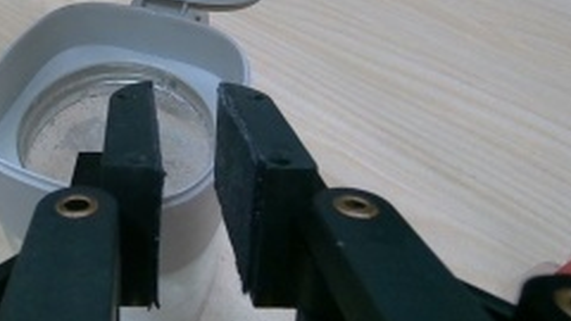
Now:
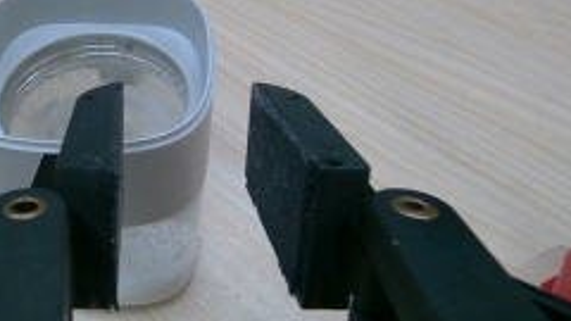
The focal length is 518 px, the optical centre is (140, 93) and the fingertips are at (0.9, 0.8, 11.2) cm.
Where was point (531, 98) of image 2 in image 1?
[509, 107]
